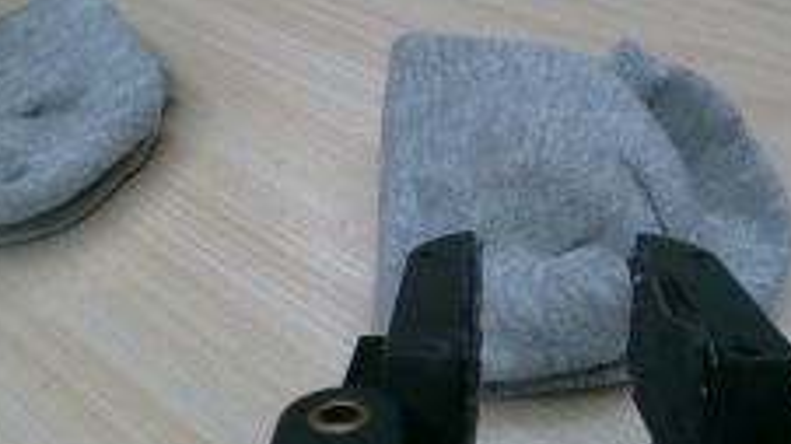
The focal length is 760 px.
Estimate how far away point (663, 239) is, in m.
0.096
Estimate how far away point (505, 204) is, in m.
0.153
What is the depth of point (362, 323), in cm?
16.2
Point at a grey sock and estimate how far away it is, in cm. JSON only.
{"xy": [558, 152], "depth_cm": 15.1}
